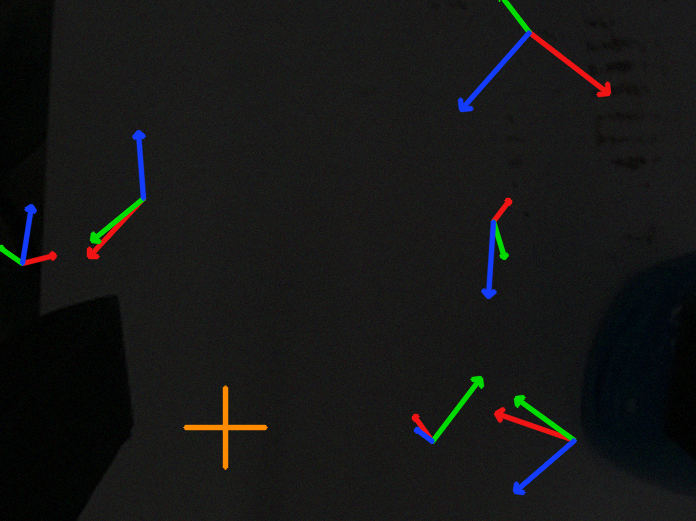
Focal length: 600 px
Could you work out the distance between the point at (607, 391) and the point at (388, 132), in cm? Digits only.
13.2
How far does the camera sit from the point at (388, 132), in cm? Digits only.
24.5
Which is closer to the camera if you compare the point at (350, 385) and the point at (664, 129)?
point at (350, 385)
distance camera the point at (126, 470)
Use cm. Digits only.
20.4
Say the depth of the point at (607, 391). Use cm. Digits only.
22.1
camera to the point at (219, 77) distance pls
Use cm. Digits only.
23.7
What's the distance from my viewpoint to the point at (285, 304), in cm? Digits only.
22.5
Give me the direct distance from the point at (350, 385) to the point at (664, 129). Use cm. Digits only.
18.2
